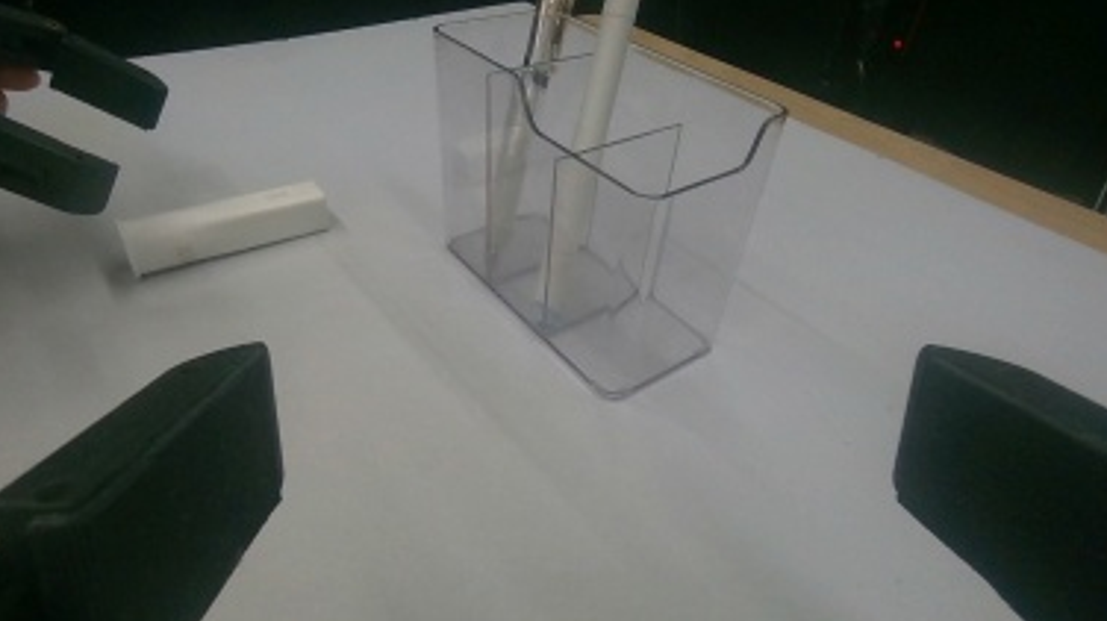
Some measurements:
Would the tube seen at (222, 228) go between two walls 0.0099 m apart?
No.
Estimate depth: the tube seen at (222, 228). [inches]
11.3 in.
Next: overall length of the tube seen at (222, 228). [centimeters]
8.8 cm.
